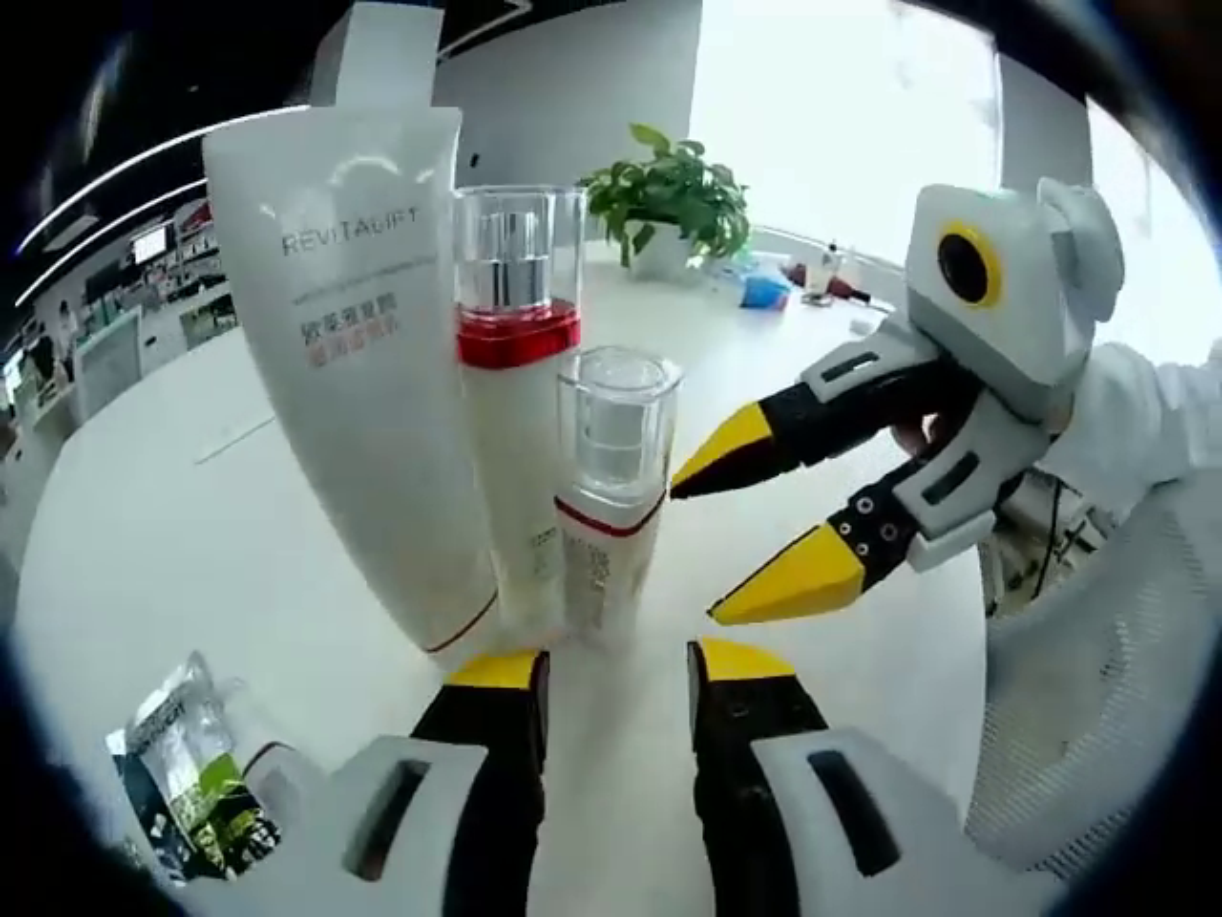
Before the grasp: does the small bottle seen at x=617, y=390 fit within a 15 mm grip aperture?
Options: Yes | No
No
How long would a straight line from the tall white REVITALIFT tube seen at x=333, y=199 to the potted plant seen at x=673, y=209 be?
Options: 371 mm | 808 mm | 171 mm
808 mm
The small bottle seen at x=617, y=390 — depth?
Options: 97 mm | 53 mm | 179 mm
97 mm
